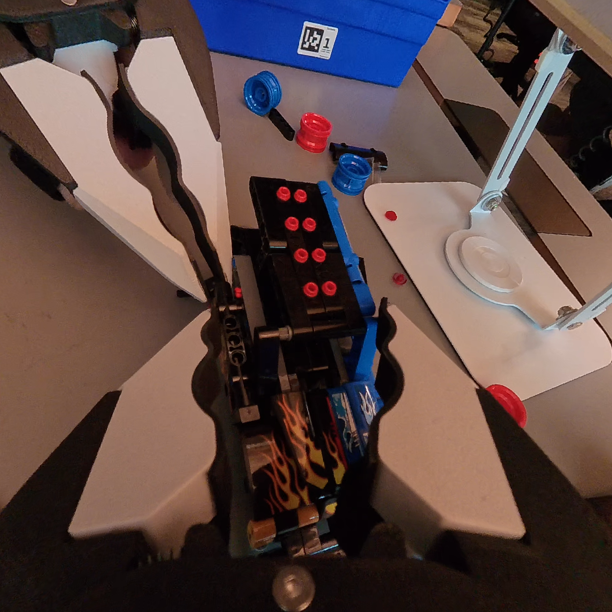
How far would I have to move to get from the spot at (41,316) to the spot at (147,376) in a straight line?
a. 14.0 cm b. 21.4 cm c. 32.7 cm
Answer: a. 14.0 cm
What's the camera depth reading for the spot at (41,316)?
a. 9.2 cm b. 18.8 cm c. 13.2 cm d. 6.5 cm
Answer: b. 18.8 cm
Along the viewing direction, how far away is the spot at (562,389)?
a. 15.9 cm b. 9.3 cm c. 27.2 cm d. 5.5 cm
Answer: c. 27.2 cm
How much deeper does the spot at (239,35) sit in the image than the spot at (270,302)?
a. 53.9 cm b. 25.3 cm
Answer: b. 25.3 cm
Quick one: depth of the spot at (208,106)?
a. 16.1 cm b. 11.3 cm c. 32.5 cm d. 22.9 cm
Answer: a. 16.1 cm
Between the spot at (277,289) and the spot at (239,35), how far is it?
a. 24.1 cm b. 38.3 cm c. 96.7 cm d. 60.9 cm
Answer: b. 38.3 cm
Which of these is closer to the viewer: the spot at (147,376) or the spot at (277,289)?
a. the spot at (147,376) b. the spot at (277,289)
Answer: a. the spot at (147,376)
